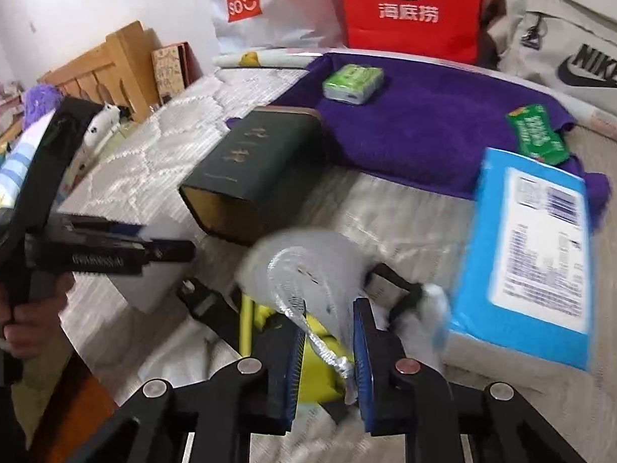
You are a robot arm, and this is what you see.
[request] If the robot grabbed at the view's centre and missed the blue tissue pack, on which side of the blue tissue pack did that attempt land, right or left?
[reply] left
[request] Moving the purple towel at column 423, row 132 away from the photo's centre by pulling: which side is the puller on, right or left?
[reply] right
